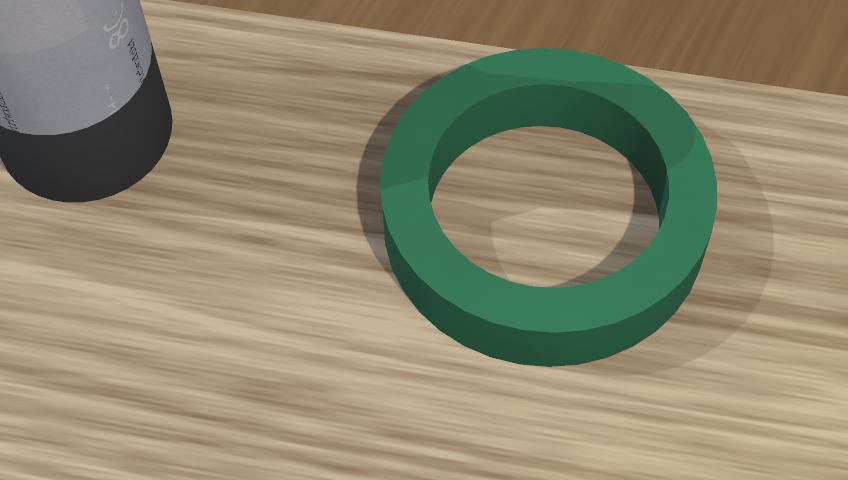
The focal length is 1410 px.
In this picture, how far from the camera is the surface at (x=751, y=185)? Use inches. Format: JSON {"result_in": 18.6}
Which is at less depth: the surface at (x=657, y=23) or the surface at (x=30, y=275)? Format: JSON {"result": "surface at (x=30, y=275)"}
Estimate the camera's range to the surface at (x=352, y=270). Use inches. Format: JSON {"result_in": 18.0}
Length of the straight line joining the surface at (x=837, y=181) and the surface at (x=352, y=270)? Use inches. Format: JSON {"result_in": 6.5}
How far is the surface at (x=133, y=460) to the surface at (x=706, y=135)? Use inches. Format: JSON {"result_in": 8.6}
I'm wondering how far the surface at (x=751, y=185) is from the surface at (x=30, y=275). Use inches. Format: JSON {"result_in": 9.4}
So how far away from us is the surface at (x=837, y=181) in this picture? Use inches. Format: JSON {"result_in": 18.6}
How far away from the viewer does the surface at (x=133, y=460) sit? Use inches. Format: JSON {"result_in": 16.8}
